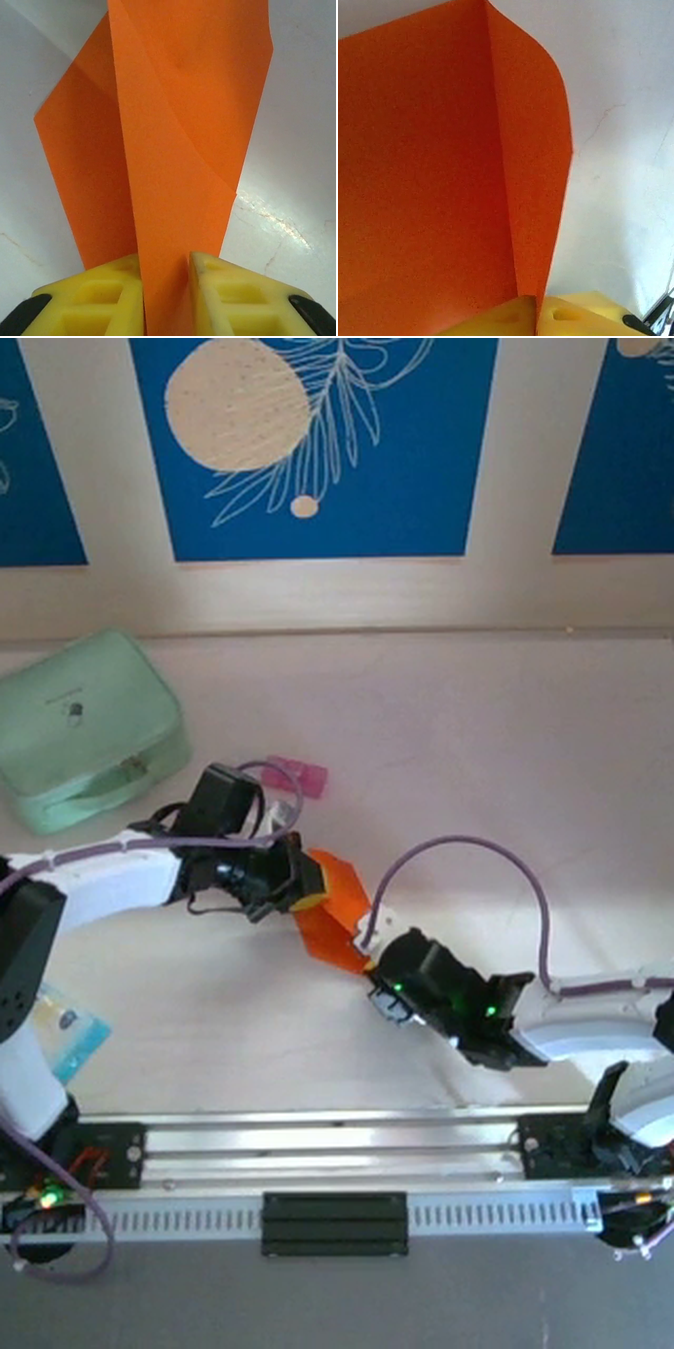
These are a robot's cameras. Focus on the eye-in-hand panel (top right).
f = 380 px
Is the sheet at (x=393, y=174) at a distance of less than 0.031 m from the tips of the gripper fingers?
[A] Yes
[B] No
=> [B]
